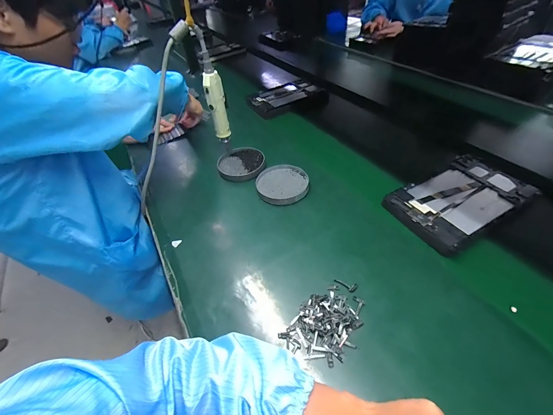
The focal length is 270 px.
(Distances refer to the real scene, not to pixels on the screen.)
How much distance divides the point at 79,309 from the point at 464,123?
6.017 feet

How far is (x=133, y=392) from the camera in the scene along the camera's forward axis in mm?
240

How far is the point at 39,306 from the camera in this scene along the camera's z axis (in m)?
1.291

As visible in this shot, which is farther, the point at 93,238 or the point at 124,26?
the point at 124,26

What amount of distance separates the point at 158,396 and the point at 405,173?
1033 millimetres

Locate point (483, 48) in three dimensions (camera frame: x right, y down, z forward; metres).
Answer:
(0.622, -0.480, 0.804)

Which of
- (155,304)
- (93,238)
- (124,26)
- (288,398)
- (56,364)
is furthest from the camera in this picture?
(124,26)

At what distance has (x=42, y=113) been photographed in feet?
1.479

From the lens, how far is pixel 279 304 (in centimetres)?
39.7

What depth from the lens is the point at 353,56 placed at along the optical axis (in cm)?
134.9

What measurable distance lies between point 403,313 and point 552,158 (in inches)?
34.27

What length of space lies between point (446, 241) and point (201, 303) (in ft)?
1.323

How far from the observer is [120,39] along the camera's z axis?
1.637m

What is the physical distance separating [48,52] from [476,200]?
2.815 feet

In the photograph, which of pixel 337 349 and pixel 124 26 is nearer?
pixel 337 349

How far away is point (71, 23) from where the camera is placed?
564 millimetres

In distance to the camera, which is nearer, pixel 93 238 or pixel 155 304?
pixel 93 238

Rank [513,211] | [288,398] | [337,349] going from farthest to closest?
[513,211] → [337,349] → [288,398]

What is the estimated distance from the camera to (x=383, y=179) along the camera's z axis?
2.058ft

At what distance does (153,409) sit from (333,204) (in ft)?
1.365

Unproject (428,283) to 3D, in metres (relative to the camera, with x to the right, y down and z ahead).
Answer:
(0.233, 0.116, 0.410)

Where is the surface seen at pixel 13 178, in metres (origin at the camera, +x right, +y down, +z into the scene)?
(-0.503, -0.056, 0.512)

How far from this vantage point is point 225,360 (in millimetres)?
303
